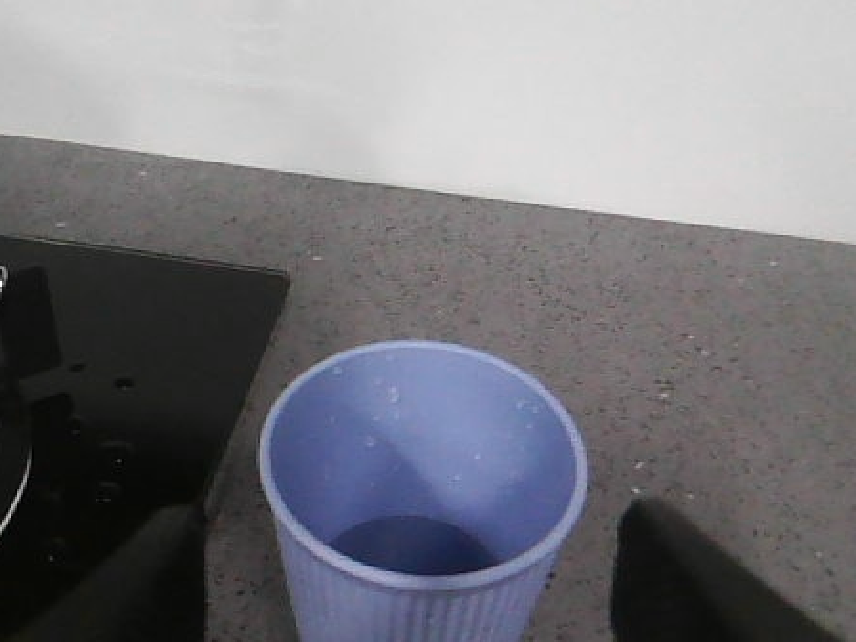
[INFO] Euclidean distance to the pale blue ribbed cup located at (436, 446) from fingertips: 165mm
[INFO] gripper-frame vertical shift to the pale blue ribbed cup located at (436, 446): down 65mm
